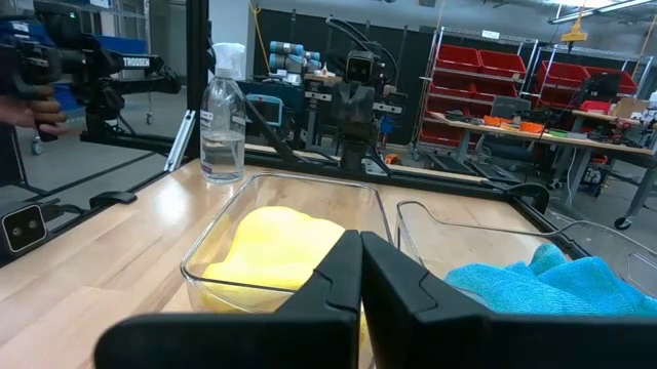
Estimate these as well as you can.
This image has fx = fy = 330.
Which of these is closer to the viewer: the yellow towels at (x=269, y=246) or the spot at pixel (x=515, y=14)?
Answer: The yellow towels at (x=269, y=246)
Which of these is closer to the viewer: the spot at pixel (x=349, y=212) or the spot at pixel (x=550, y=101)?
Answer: The spot at pixel (x=349, y=212)
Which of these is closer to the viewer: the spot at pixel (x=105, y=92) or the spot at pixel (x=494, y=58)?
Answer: The spot at pixel (x=105, y=92)
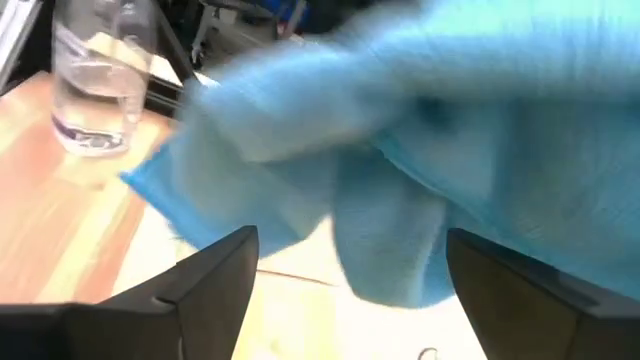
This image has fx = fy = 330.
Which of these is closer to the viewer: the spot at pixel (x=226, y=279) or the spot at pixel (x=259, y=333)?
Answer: The spot at pixel (x=226, y=279)
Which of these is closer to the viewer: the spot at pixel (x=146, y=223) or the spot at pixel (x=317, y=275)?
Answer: The spot at pixel (x=146, y=223)
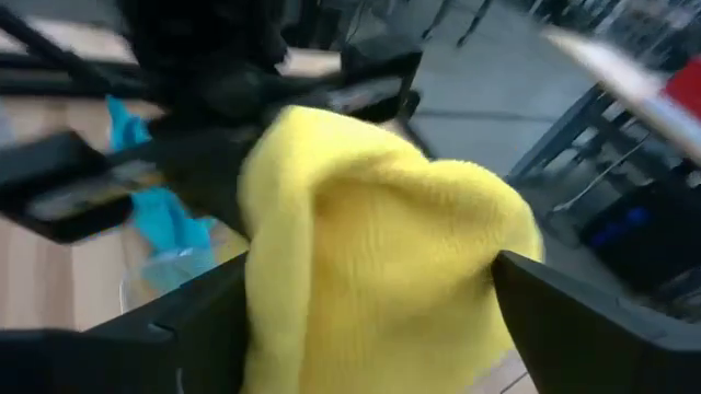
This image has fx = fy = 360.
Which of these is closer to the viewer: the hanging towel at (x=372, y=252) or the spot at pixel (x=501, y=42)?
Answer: The hanging towel at (x=372, y=252)
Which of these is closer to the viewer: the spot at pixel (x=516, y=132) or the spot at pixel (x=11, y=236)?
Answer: The spot at pixel (x=11, y=236)
